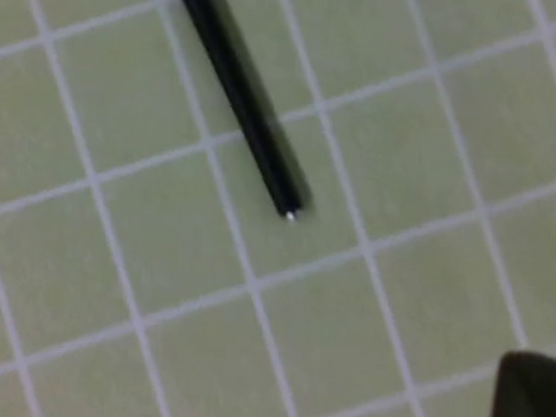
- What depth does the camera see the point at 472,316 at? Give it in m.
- 0.295m, roughly.
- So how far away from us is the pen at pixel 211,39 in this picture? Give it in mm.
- Roughly 277mm from the viewpoint.
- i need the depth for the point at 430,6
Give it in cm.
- It's 28.8cm away.
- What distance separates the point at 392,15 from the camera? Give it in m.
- About 0.286m from the camera.
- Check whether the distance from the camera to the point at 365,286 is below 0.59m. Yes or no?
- yes
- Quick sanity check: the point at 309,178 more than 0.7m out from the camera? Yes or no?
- no
